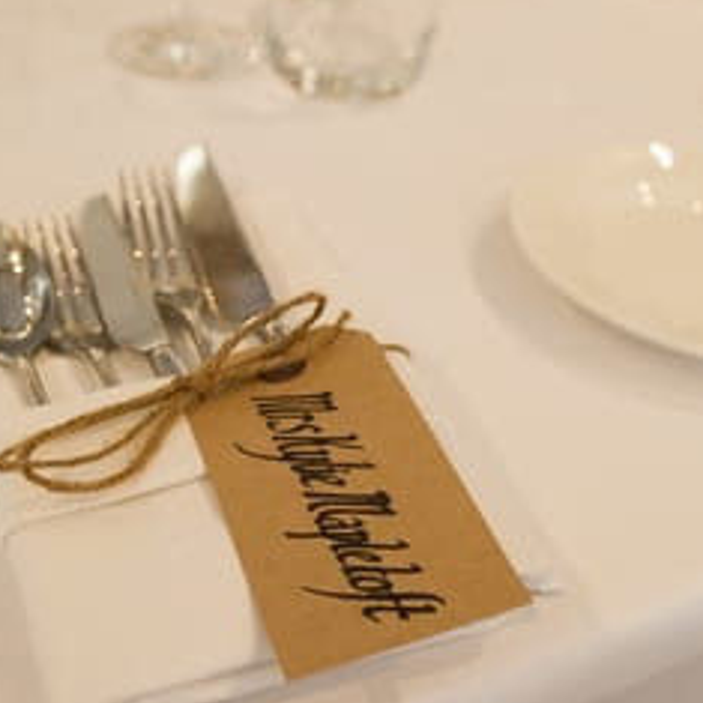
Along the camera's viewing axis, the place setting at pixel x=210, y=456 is 334 mm out.
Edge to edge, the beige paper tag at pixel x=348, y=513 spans 59 mm.
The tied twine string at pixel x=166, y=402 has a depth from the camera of 342 mm.
